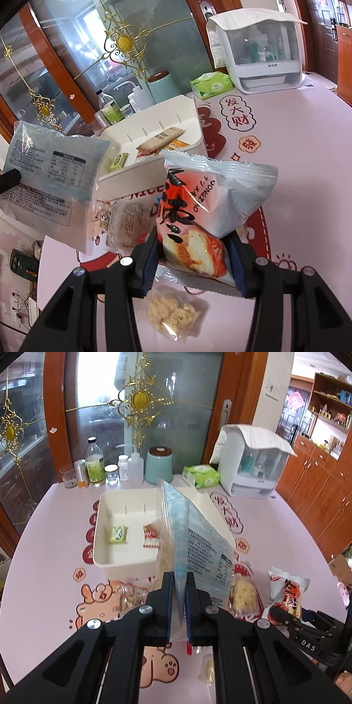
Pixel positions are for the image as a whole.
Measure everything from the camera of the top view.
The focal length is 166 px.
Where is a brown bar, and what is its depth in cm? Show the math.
Pixel: (160, 139)
Edges: (140, 152), (181, 128)
Size in pixels = √((181 - 140)² + (152 - 128)²) = 48 px
Actual size ≈ 12.6 cm
Depth = focal length × actual size / size in pixels = 166 × 12.6 / 48 = 43.6 cm
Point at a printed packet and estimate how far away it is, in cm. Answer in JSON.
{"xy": [130, 217], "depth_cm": 27.9}
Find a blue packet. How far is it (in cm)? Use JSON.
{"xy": [52, 184], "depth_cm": 12.1}
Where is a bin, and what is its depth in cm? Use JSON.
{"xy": [128, 184], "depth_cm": 33.8}
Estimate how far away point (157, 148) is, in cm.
40.9
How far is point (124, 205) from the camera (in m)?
0.298
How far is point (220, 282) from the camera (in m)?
0.099
